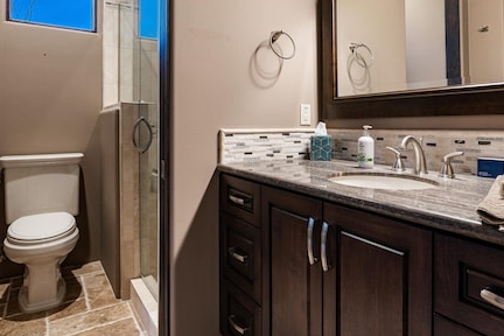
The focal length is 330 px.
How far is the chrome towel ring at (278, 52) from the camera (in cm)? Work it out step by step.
Opposite edges: (281, 29), (281, 59)
True span ≈ 15.9 cm
Apparent span = 59 − 29 = 30 px
Distance = focal length × true span ÷ apparent span = 330 × 15.9 ÷ 30 = 174.9 cm
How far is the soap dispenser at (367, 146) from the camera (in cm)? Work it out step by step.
Opposite edges: (365, 125), (365, 168)
True span ≈ 20.0 cm
Apparent span = 168 − 125 = 43 px
Distance = focal length × true span ÷ apparent span = 330 × 20.0 ÷ 43 = 153.5 cm
